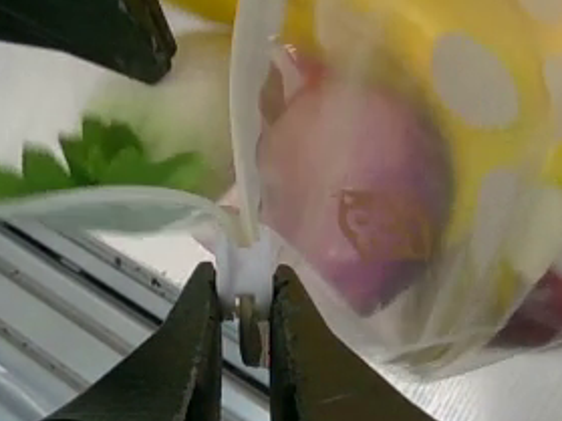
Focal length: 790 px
The surface at (107, 31) is how far from the camera? Answer in a sentence. Answer: Looking through the camera, the surface at (107, 31) is about 0.213m away.
The surface at (27, 31) is how far from the camera? Answer in a sentence. Answer: Looking through the camera, the surface at (27, 31) is about 0.215m away.
The surface at (71, 23) is how far from the camera? Answer in a sentence. Answer: Looking through the camera, the surface at (71, 23) is about 0.210m away.
The surface at (355, 407) is how far from the camera? Answer in a sentence. Answer: Looking through the camera, the surface at (355, 407) is about 0.097m away.
The surface at (148, 51) is how far from the camera? Answer in a sentence. Answer: Looking through the camera, the surface at (148, 51) is about 0.223m away.
The surface at (23, 329) is how far from the camera? Answer in a sentence. Answer: Looking through the camera, the surface at (23, 329) is about 0.434m away.
